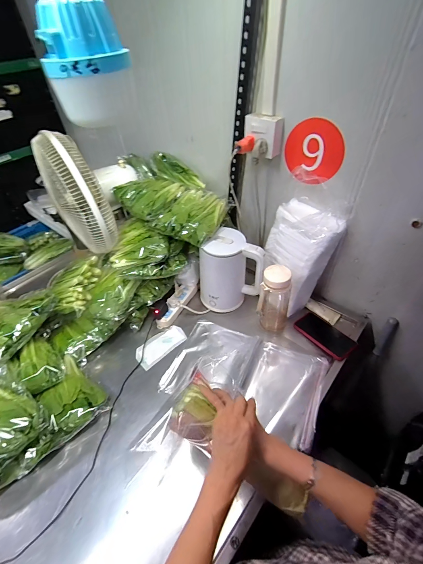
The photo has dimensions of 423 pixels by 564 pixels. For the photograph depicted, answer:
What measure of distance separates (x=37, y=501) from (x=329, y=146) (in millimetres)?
955

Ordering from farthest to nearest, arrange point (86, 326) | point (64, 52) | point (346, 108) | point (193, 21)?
1. point (86, 326)
2. point (193, 21)
3. point (346, 108)
4. point (64, 52)

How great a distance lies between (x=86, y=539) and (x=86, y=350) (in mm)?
401

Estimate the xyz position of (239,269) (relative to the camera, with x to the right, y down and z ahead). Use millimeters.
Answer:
(78, -35, 760)

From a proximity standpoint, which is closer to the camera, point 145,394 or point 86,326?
point 145,394

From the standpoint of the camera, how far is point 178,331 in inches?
31.70

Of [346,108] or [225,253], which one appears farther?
[225,253]

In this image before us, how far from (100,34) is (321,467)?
65.2cm

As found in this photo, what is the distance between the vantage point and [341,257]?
0.74 m

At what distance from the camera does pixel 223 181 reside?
825 millimetres

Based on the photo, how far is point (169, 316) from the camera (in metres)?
0.83

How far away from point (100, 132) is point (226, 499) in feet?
4.26

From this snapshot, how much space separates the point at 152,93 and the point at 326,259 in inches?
28.84

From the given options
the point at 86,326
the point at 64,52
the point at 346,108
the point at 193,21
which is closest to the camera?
the point at 64,52

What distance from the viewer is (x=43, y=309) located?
27.09 inches

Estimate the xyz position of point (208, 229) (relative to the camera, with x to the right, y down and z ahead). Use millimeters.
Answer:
(-9, -138, 713)

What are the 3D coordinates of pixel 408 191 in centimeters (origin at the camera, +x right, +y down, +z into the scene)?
(38.1, -17.5, 52.1)

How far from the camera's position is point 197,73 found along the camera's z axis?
67.9 centimetres

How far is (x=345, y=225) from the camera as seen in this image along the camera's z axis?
0.65 meters

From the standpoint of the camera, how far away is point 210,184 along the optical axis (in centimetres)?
87.7

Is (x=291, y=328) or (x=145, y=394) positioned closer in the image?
(x=145, y=394)

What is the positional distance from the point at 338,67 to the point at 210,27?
299mm

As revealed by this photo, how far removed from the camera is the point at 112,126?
41.37 inches
